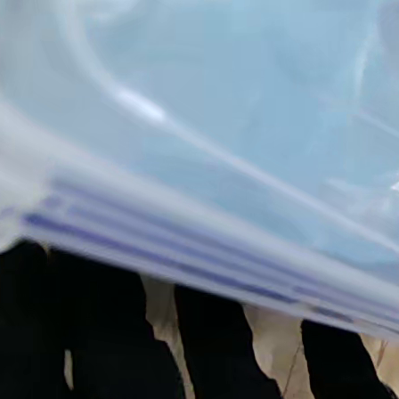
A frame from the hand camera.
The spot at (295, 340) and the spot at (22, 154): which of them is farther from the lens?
spot at (295, 340)
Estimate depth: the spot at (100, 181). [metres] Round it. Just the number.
0.14
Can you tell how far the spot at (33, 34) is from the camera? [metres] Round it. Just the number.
0.13
